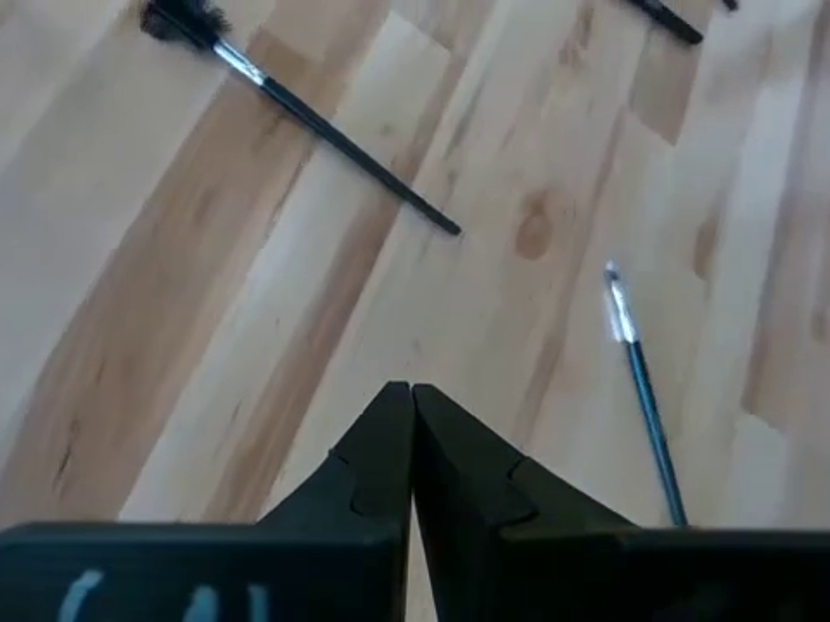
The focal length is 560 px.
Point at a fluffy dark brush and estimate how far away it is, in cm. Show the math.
Position in the image: (203, 28)
Edge pixels: (142, 25), (229, 25)
Size in the image = 229 - 142 = 87 px
Real size ≈ 3.3 cm
Depth = focal length * real size / size in the image = 560 * 3.3 / 87 = 21.2 cm
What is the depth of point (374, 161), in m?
0.237
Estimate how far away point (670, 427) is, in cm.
27.9
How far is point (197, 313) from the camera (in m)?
0.203
